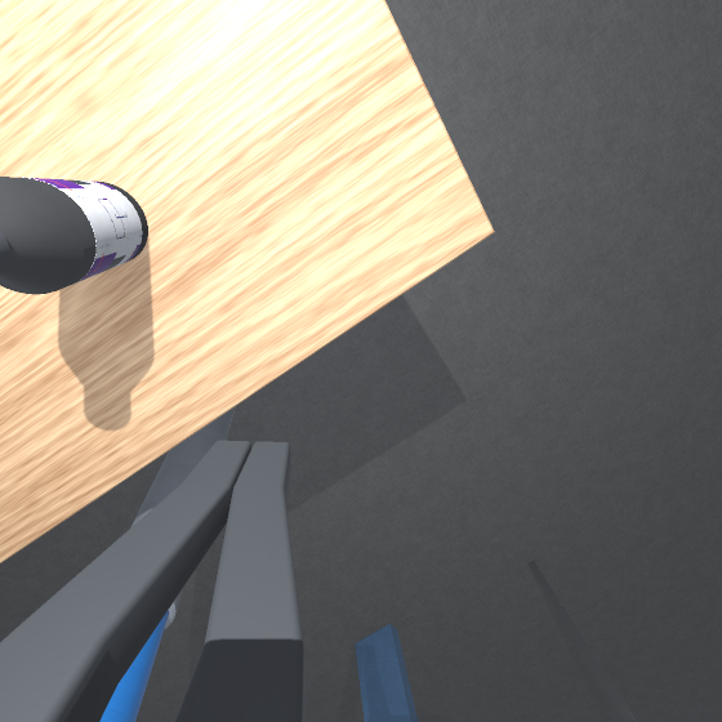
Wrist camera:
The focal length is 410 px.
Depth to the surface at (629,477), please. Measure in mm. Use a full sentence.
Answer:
In camera coordinates, the surface at (629,477) has a depth of 1695 mm.
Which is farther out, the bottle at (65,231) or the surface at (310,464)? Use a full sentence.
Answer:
Comparing how far the bottle at (65,231) and the surface at (310,464) are from the camera, the farther is the surface at (310,464).
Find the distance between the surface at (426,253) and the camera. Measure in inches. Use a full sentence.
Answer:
The camera sees the surface at (426,253) at a depth of 15.1 in.
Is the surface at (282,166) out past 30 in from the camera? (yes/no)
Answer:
no
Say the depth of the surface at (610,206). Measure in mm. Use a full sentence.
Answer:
The camera is separated from the surface at (610,206) by 1251 mm.
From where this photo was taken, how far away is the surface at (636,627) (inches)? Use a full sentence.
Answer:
The surface at (636,627) is at a depth of 82.8 in.
